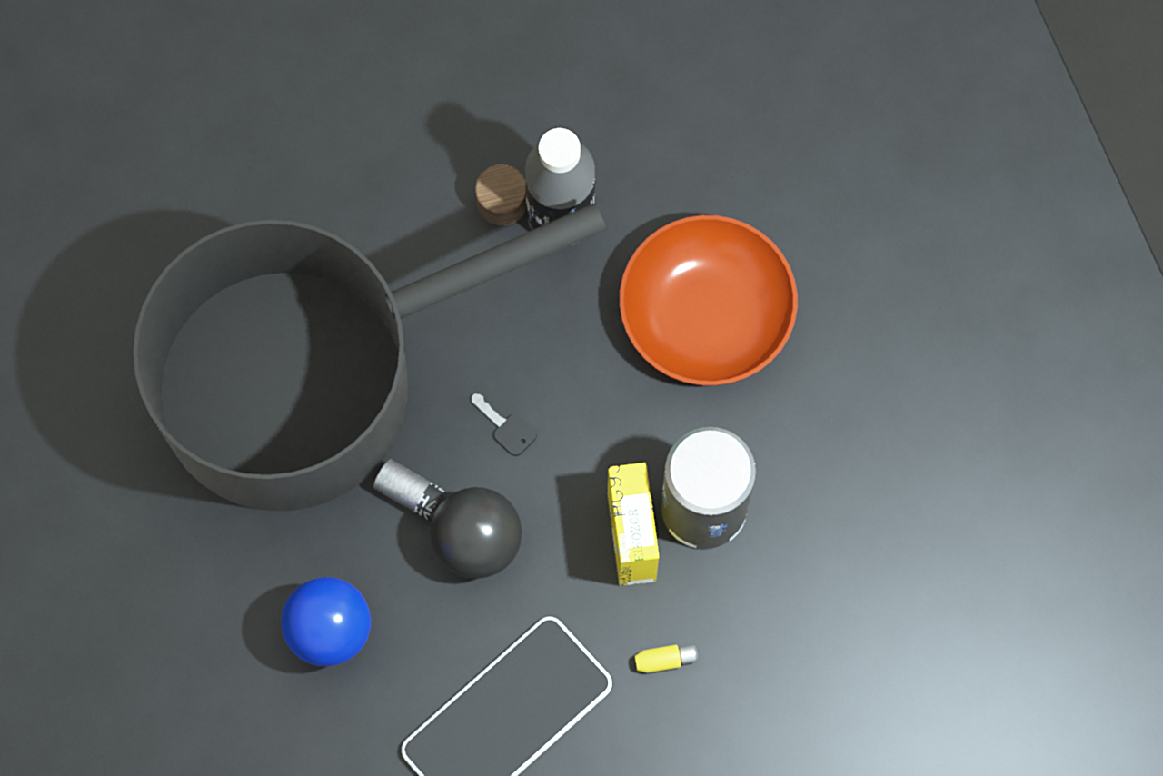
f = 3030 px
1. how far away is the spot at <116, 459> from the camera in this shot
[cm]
234 cm.
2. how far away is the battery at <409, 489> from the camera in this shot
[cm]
230 cm.
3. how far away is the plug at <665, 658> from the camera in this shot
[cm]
228 cm.
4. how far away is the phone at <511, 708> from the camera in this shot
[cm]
228 cm.
